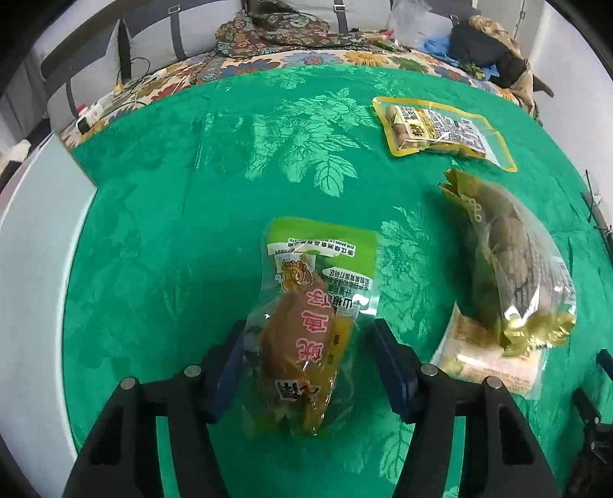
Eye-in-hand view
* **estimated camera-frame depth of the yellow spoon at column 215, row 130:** Can't see any yellow spoon.
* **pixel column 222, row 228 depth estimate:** 15.0cm.
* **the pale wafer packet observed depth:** 9.8cm.
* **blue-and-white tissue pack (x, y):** Not in the image.
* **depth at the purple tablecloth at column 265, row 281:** Not found.
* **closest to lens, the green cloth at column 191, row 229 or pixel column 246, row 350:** Pixel column 246, row 350.
